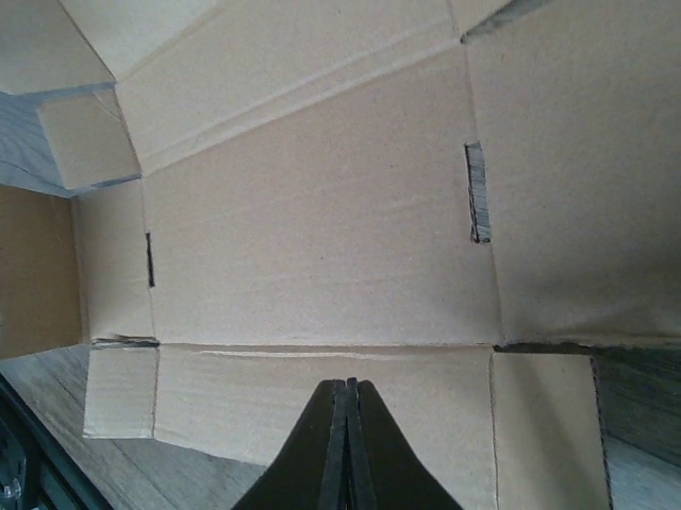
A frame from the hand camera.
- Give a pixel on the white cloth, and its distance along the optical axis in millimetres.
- No white cloth in this image
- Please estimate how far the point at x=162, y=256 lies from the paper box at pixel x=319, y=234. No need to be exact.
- 106 millimetres
